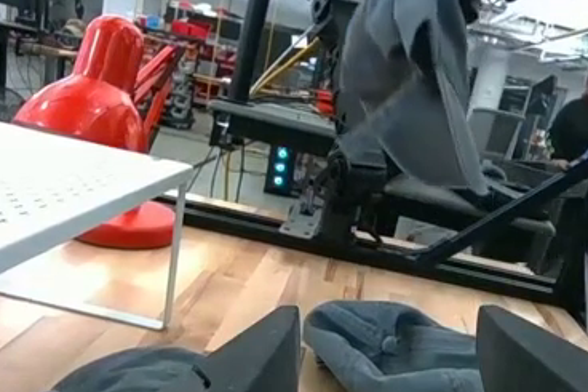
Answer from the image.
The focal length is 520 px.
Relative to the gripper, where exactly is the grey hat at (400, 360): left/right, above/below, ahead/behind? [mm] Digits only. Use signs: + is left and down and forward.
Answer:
(-42, 219, 320)
